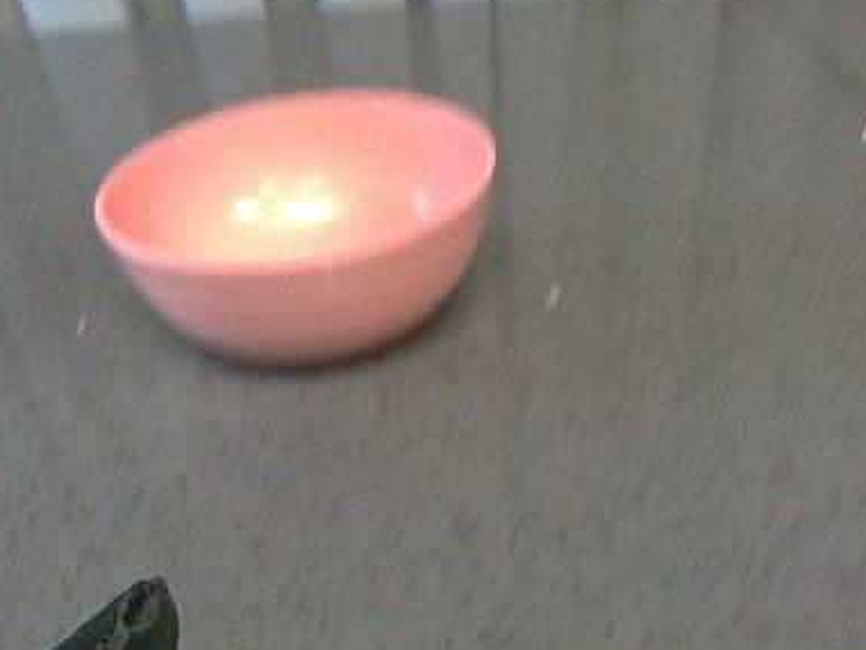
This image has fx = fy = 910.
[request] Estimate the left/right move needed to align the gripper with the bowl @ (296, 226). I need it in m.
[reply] 0.069 meters to the left.
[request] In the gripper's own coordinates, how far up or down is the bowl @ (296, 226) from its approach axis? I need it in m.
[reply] You'd move 0.056 meters down.
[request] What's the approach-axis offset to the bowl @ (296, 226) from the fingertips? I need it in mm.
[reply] 280 millimeters more.
